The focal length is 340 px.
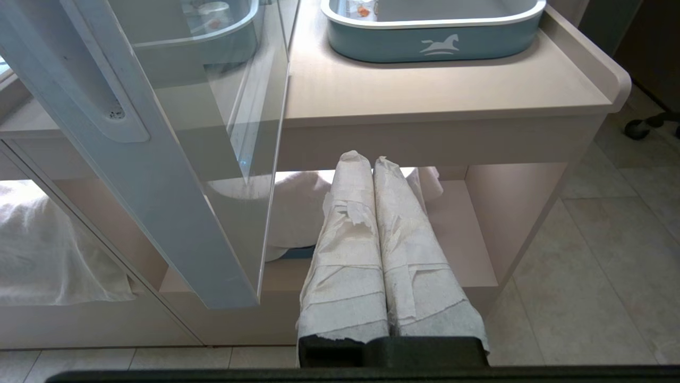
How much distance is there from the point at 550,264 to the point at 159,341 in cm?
136.0

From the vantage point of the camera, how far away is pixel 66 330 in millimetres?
1009

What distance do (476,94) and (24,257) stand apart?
1.051 m

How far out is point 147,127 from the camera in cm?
14.0

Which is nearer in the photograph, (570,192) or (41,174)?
(41,174)

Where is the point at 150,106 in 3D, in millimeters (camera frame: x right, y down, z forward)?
(-73, -33, 133)

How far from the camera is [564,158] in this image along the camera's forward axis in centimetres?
50.9

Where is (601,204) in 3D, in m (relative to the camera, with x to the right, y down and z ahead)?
(1.077, 0.054, 1.426)

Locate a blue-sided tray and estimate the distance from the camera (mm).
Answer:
(430, 32), 491 mm

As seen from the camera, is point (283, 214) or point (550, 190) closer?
point (550, 190)

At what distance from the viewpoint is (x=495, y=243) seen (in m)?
0.806

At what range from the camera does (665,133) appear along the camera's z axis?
168.0 cm

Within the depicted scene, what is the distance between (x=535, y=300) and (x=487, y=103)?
39.07 inches

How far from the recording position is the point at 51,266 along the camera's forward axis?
828 millimetres

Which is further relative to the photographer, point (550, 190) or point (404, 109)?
point (550, 190)

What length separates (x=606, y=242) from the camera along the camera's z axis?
131.0cm

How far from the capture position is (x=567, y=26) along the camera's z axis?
0.521 meters

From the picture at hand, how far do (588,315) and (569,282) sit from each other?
0.383ft

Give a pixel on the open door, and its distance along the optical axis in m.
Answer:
(133, 160), 0.151 m
